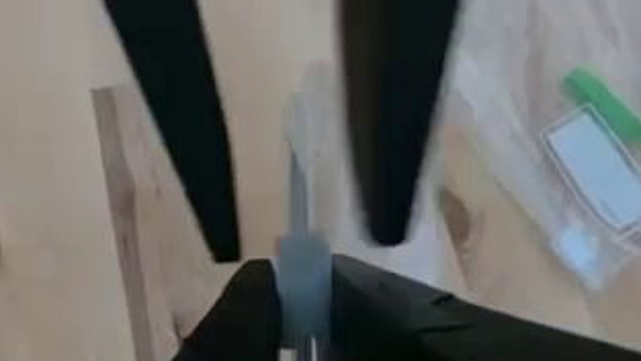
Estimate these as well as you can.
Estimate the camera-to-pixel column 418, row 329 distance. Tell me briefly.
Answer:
The camera is 7.0 cm from pixel column 418, row 329.
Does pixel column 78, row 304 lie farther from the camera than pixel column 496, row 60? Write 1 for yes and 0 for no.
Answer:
0
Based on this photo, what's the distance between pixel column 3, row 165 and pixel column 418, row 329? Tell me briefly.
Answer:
23.7 cm or so.
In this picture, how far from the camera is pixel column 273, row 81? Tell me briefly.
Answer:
28.7 cm.
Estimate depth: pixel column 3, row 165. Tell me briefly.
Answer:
Close to 26.0 cm.
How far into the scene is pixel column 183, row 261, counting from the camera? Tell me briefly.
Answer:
Maybe 25.9 cm.
